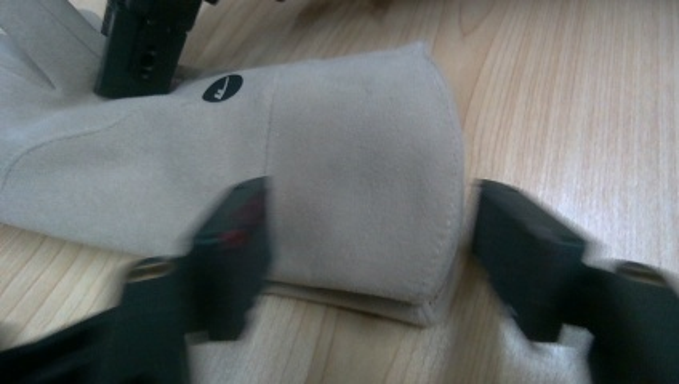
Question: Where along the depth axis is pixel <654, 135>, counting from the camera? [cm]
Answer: 11.6

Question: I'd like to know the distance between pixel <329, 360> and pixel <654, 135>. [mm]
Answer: 129

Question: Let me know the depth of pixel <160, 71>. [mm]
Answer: 127

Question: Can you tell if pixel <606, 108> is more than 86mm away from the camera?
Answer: yes

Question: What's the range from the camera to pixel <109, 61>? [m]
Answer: 0.114

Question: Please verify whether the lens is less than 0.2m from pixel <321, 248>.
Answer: yes

